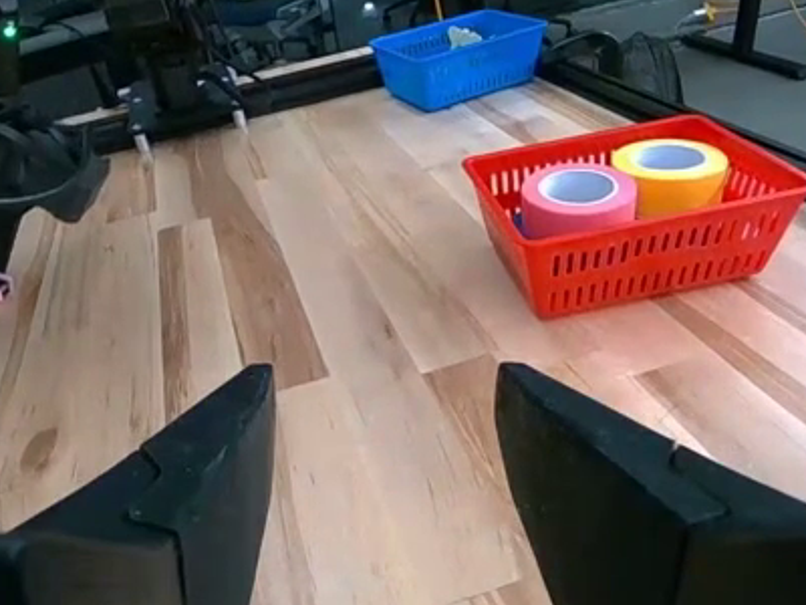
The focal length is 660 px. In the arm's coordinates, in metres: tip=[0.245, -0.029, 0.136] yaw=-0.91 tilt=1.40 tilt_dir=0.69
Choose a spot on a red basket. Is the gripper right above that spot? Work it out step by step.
Red basket: pixel (704, 247)
Spot straight below the gripper: below the picture
Offset right in the picture ≈ 0.163 m
Offset up in the picture ≈ 0.211 m
Picture right, in the arm's axes = (cos(yaw), sin(yaw)) = (cos(-0.91), sin(-0.91)) = (0.614, -0.790)
Picture up, in the arm's axes = (-sin(yaw), cos(yaw)) = (0.790, 0.614)
Move = offset right × picture right + offset up × picture up = 0.163 × (0.614, -0.790) + 0.211 × (0.790, 0.614) = (0.267, 0.001) m
Goal = tip + move = (0.245, -0.029) + (0.267, 0.001) = (0.512, -0.028) m
Length of the move = √(0.267² + 0.001²) = 0.267 m
Lined up (within 0.02 m)? 0.267 ≥ 0.02, so no
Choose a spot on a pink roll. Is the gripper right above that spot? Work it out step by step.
Pink roll: pixel (577, 196)
Spot straight below the gripper: below the picture
Offset right in the picture ≈ 0.110 m
Offset up in the picture ≈ 0.249 m
Picture right, in the arm's axes = (cos(yaw), sin(yaw)) = (cos(-0.91), sin(-0.91)) = (0.614, -0.790)
Picture up, in the arm's axes = (-sin(yaw), cos(yaw)) = (0.790, 0.614)
Move = offset right × picture right + offset up × picture up = 0.110 × (0.614, -0.790) + 0.249 × (0.790, 0.614) = (0.264, 0.066) m
Goal = tip + move = (0.245, -0.029) + (0.264, 0.066) = (0.509, 0.037) m
Length of the move = √(0.264² + 0.066²) = 0.272 m
Lined up (within 0.02 m)? 0.272 ≥ 0.02, so no
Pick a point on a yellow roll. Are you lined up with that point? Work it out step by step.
Yellow roll: pixel (676, 168)
Spot straight below the gripper: below the picture
Offset right in the picture ≈ 0.169 m
Offset up in the picture ≈ 0.264 m
Picture right, in the arm's axes = (cos(yaw), sin(yaw)) = (cos(-0.91), sin(-0.91)) = (0.614, -0.790)
Picture up, in the arm's axes = (-sin(yaw), cos(yaw)) = (0.790, 0.614)
Move = offset right × picture right + offset up × picture up = 0.169 × (0.614, -0.790) + 0.264 × (0.790, 0.614) = (0.312, 0.029) m
Goal = tip + move = (0.245, -0.029) + (0.312, 0.029) = (0.557, 0.000) m
Length of the move = √(0.312² + 0.029²) = 0.313 m
Lined up (within 0.02 m)? 0.313 ≥ 0.02, so no
